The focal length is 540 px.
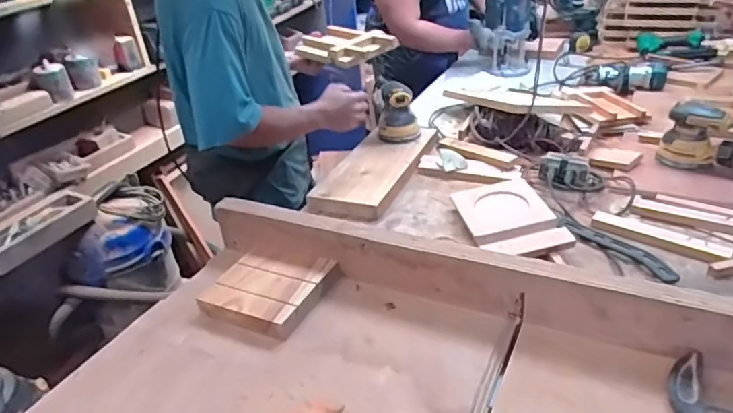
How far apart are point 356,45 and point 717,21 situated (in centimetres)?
144.5

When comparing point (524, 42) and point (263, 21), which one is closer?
point (263, 21)

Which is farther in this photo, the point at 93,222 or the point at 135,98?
the point at 135,98

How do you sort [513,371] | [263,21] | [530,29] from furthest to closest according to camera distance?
1. [530,29]
2. [263,21]
3. [513,371]

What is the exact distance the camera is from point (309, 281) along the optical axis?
89.1 cm

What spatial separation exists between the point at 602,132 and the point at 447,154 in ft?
1.461

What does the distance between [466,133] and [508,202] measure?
1.261ft

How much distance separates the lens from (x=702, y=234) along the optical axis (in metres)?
1.013

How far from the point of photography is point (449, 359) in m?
0.765

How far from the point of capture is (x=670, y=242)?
3.278 ft

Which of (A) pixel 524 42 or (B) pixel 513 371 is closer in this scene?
(B) pixel 513 371

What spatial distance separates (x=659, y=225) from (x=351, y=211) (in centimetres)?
63.4

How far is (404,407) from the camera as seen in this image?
0.700 m

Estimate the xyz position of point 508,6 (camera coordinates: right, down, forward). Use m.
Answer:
(0.480, -0.674, 1.816)

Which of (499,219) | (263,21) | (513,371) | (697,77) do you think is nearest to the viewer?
(513,371)

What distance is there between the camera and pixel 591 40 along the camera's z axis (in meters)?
2.071

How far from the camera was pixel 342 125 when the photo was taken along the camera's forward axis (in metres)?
1.178

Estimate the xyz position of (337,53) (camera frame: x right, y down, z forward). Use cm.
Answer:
(-6.9, -37.2, 132.6)

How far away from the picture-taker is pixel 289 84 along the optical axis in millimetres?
1306

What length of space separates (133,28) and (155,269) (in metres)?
0.787

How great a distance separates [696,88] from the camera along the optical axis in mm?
1583

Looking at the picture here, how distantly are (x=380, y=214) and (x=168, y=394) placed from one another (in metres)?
0.580

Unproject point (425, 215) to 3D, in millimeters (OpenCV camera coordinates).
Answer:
(129, 21, 1175)
